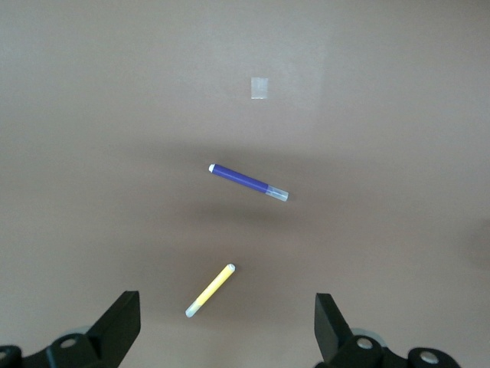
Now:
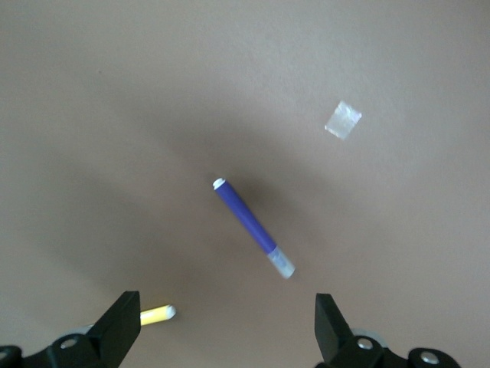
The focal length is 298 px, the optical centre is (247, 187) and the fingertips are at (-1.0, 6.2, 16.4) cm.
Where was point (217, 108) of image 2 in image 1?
[184, 125]
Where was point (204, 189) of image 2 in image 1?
[205, 177]
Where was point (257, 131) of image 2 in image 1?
[215, 124]
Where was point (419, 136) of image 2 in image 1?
[309, 69]
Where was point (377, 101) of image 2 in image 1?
[271, 65]
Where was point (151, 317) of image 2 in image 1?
[222, 277]
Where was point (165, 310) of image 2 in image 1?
[228, 267]
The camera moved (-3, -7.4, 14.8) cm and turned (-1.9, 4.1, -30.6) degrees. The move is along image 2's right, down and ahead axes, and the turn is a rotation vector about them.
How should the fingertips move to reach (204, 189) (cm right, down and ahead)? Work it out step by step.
Match in image 1: (205, 177)
Lens distortion: small
Corrected for the turn = (205, 177) rotated by (1.9, -4.1, 30.6) degrees = (198, 141)
Parallax in y = 141 − 189 = -48 px
Pixels from centre = 141 − 187 = -46 px
Depth = (focal length × move down − pixels from centre × move ahead) ÷ parallax = (298 × (-7.4) − (-46) × 14.8) ÷ (-48) = (-2205.2 − (-680.8)) ÷ (-48) = -1524.4 ÷ (-48) = 31.8 cm
Right of the camera = (x − centre x) × depth ÷ focal length = (204 − 247) × 31.8 ÷ 298 = -4.6 cm
Down from the camera = (y − centre y) × depth ÷ focal length = (189 − 187) × 31.8 ÷ 298 = 0.2 cm
From the fingertips = (right, down, depth) − fingertips = (-4.6, 0.2, 31.8) − (-1.0, 6.2, 16.4) = (-3.6, -6.0, 15.4) cm
If I closed now, would that point be between the fingertips? no
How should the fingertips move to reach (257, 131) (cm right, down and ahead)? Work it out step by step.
Match in image 1: (215, 124)
Lens distortion: small
Corrected for the turn = (215, 124) rotated by (1.9, -4.1, 30.6) degrees = (234, 100)
Parallax in y = 100 − 131 = -31 px
Pixels from centre = 100 − 187 = -87 px
Depth = (focal length × move down − pixels from centre × move ahead) ÷ parallax = (298 × (-7.4) − (-87) × 14.8) ÷ (-31) = (-2205.2 − (-1287.6)) ÷ (-31) = -917.6 ÷ (-31) = 29.6 cm
Right of the camera = (x − centre x) × depth ÷ focal length = (257 − 247) × 29.6 ÷ 298 = 1.0 cm
Down from the camera = (y − centre y) × depth ÷ focal length = (131 − 187) × 29.6 ÷ 298 = -5.6 cm
From the fingertips = (right, down, depth) − fingertips = (1.0, -5.6, 29.6) − (-1.0, 6.2, 16.4) = (2.0, -11.8, 13.2) cm
If I closed now, would that point be between the fingertips? no
